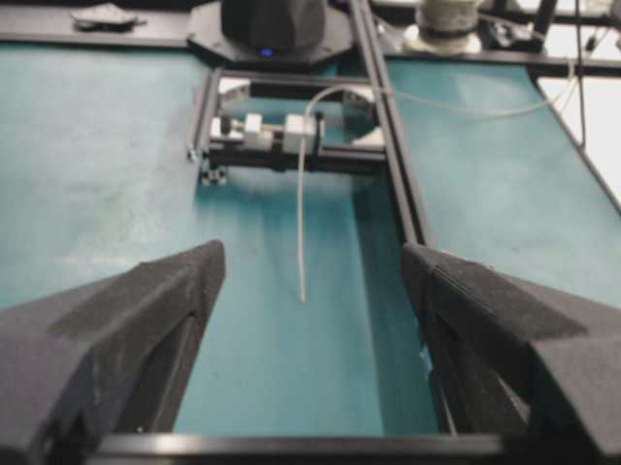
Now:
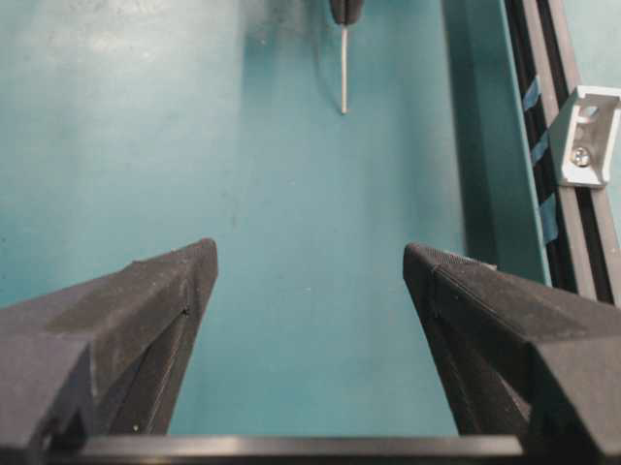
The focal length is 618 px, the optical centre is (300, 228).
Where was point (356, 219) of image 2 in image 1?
[306, 369]
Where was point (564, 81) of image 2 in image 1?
hidden
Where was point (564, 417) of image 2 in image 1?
on the gripper
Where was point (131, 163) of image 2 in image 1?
hidden
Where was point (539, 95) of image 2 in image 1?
hidden
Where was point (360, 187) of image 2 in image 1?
[308, 348]
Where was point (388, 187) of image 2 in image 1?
[328, 347]
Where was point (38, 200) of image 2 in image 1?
hidden
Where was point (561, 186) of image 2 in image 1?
hidden
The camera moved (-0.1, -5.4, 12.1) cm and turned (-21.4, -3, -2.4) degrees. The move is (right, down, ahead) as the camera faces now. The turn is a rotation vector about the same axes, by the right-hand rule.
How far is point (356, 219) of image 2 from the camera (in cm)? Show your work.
Match in image 1: (306, 369)
Lens distortion: small
Without the rotation = (306, 369) rotated by (21.4, 3, 2.4) degrees = (337, 136)
Parallax in y = 136 - 219 = -83 px
Pixels from centre = 136 - 228 = -92 px
Depth = (focal length · move down - pixels from centre · move ahead) / parallax = (618 · (-5.4) - (-92) · 12.1) / (-83) = (-3337.2 - (-1113.2)) / (-83) = -2224 / (-83) = 26.8 cm
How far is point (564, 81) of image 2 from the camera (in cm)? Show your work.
Match in image 1: hidden, so can't triangulate
Estimated depth ≈ 26.8 cm
